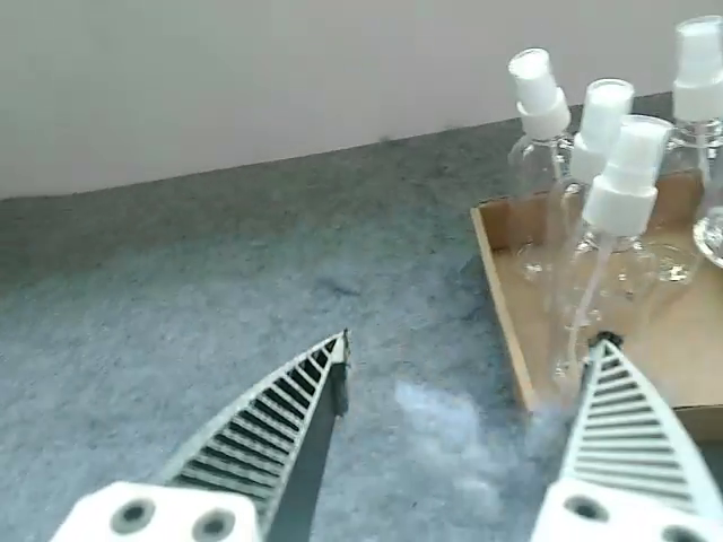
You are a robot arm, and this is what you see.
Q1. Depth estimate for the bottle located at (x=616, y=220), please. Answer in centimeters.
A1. 19.1 centimeters

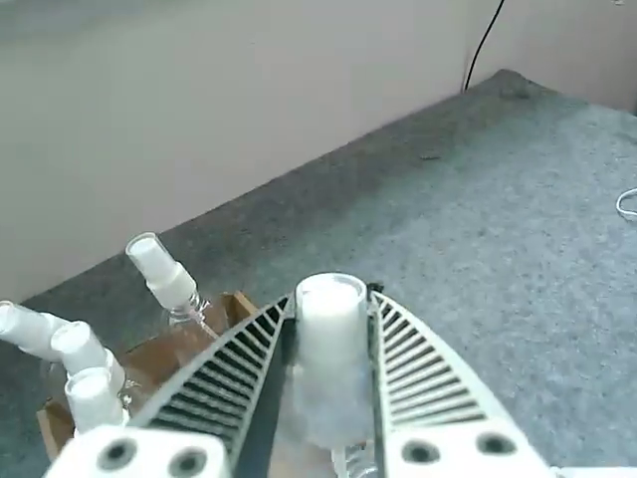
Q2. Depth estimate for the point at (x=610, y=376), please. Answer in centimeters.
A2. 31.0 centimeters

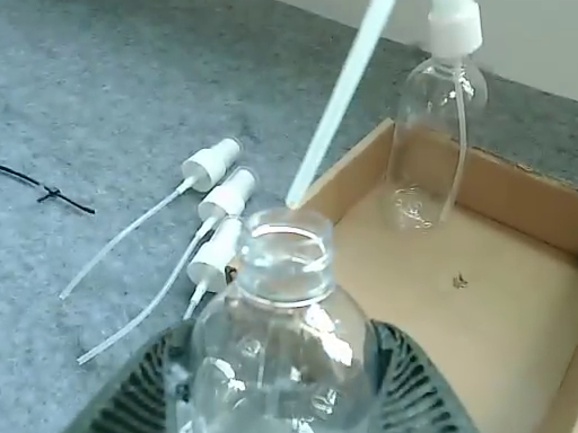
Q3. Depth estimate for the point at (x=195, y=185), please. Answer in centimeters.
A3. 31.2 centimeters

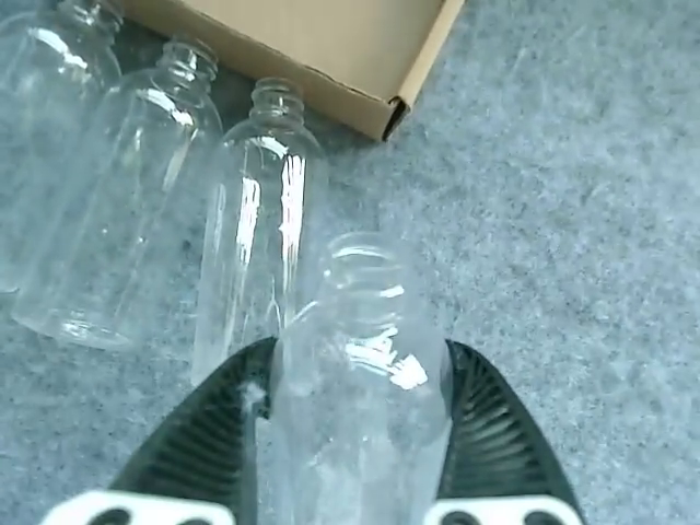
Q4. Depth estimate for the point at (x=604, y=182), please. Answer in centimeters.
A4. 20.9 centimeters

